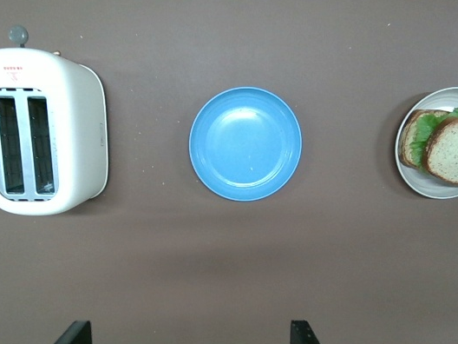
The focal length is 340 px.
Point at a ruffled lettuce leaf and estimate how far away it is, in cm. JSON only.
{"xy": [429, 122], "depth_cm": 57.9}
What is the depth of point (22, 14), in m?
0.560
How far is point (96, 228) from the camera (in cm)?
64.1
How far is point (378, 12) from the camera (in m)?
0.571
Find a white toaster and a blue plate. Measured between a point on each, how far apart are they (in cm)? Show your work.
White toaster: at (40, 114), depth: about 46.2 cm
Blue plate: at (246, 133), depth: about 60.3 cm
Gap across the image: about 29.9 cm
Depth gap = 60.3 - 46.2 = 14.1 cm
Straight-line distance = sqrt(gap across the image^2 + depth gap^2) = sqrt(29.9^2 + 14.1^2) = 33.1 cm
